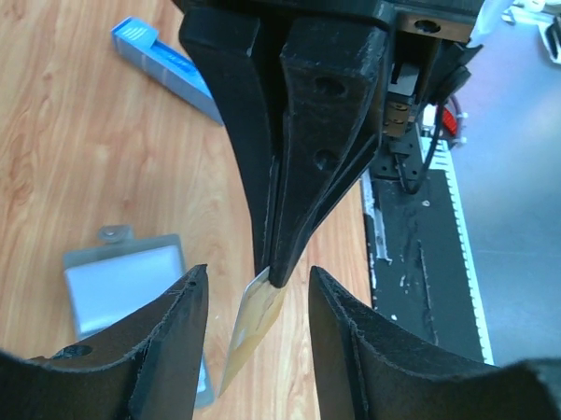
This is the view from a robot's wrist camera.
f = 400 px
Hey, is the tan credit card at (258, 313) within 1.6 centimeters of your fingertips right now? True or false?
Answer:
False
